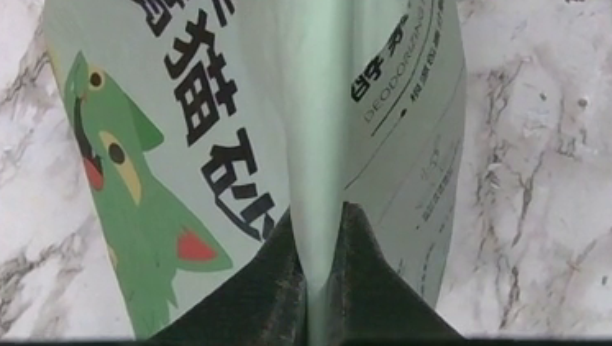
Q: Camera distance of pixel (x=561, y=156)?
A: 34.2 centimeters
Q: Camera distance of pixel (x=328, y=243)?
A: 11.7 centimeters
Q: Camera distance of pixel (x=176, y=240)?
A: 20.9 centimeters
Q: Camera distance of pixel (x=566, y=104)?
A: 34.3 centimeters
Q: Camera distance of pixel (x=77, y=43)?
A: 21.7 centimeters
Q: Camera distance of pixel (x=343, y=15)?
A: 11.5 centimeters
